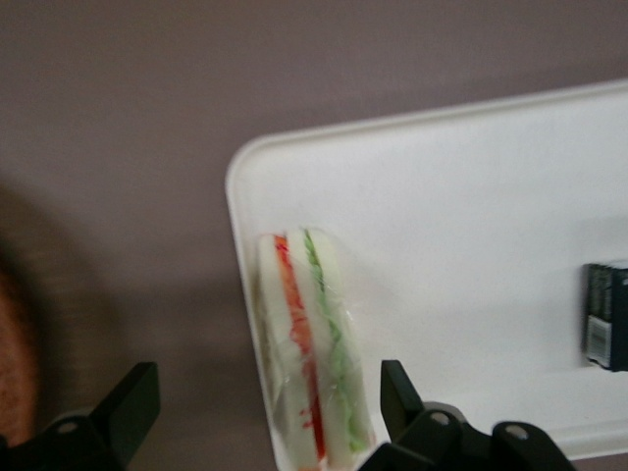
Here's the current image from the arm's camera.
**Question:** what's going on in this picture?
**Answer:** a black gripper is over a brownish surface with a white tray holding a wrapped sandwich and a small dark box, and there's a blurry brown round thing off to the left.

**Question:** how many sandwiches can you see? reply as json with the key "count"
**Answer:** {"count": 1}

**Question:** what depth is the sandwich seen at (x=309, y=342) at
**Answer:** 22.8 centimetres

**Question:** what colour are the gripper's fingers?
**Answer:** black

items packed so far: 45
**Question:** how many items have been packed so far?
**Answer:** 45 items

